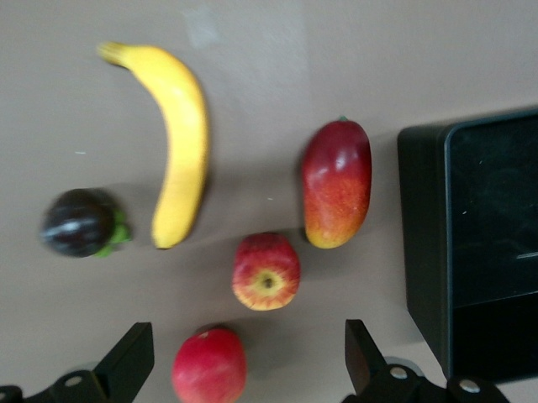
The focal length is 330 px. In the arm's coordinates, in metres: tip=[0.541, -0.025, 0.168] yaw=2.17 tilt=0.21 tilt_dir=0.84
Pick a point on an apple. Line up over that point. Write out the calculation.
Apple: at (266, 279)
Going straight down, the gripper lands at: (252, 216)
Error right in the picture ≈ 0.011 m
Error up in the picture ≈ -0.040 m
Picture right, in the arm's axes = (cos(yaw), sin(yaw)) = (cos(2.17), sin(2.17)) = (-0.564, 0.826)
Picture up, in the arm's axes = (-sin(yaw), cos(yaw)) = (-0.826, -0.564)
Move = error right × picture right + error up × picture up = 0.011 × (-0.564, 0.826) + (-0.040) × (-0.826, -0.564) = (0.027, 0.032) m
Target = tip + move = (0.541, -0.025) + (0.027, 0.032) = (0.568, 0.007) m
Distance to move = √(0.027² + 0.032²) = 0.042 m
Lined up before the move (within 0.02 m)? 0.042 ≥ 0.02, so no
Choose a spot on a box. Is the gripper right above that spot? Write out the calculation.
Box: at (469, 170)
Going straight down, the gripper lands at: (252, 216)
Error right in the picture ≈ 0.228 m
Error up in the picture ≈ 0.041 m
Picture right, in the arm's axes = (cos(yaw), sin(yaw)) = (cos(2.17), sin(2.17)) = (-0.564, 0.826)
Picture up, in the arm's axes = (-sin(yaw), cos(yaw)) = (-0.826, -0.564)
Move = error right × picture right + error up × picture up = 0.228 × (-0.564, 0.826) + 0.041 × (-0.826, -0.564) = (-0.162, 0.165) m
Target = tip + move = (0.541, -0.025) + (-0.162, 0.165) = (0.379, 0.140) m
Distance to move = √((-0.162)² + 0.165²) = 0.231 m
Lined up (within 0.02 m)? 0.231 ≥ 0.02, so no
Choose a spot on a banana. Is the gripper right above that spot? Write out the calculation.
Banana: at (174, 88)
Going straight down, the gripper lands at: (252, 216)
Error right in the picture ≈ -0.059 m
Error up in the picture ≈ 0.124 m
Picture right, in the arm's axes = (cos(yaw), sin(yaw)) = (cos(2.17), sin(2.17)) = (-0.564, 0.826)
Picture up, in the arm's axes = (-sin(yaw), cos(yaw)) = (-0.826, -0.564)
Move = error right × picture right + error up × picture up = -0.059 × (-0.564, 0.826) + 0.124 × (-0.826, -0.564) = (-0.069, -0.119) m
Target = tip + move = (0.541, -0.025) + (-0.069, -0.119) = (0.472, -0.144) m
Distance to move = √((-0.069)² + (-0.119)²) = 0.138 m
Lined up (within 0.02 m)? 0.138 ≥ 0.02, so no
